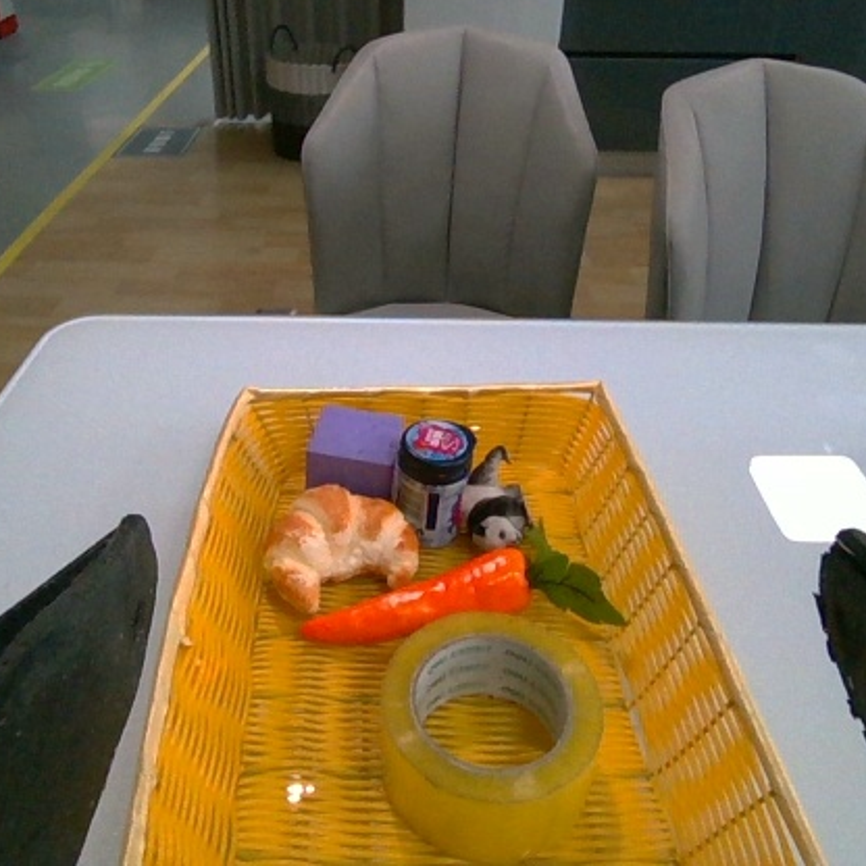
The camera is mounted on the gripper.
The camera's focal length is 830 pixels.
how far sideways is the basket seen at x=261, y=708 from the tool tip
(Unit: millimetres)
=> 86mm left
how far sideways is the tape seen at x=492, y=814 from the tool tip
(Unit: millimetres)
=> 30mm right
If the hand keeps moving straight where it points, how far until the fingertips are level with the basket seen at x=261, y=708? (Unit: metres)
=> 0.219m
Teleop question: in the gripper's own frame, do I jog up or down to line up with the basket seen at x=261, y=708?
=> down
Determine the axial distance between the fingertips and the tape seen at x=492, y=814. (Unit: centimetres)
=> 14.1cm
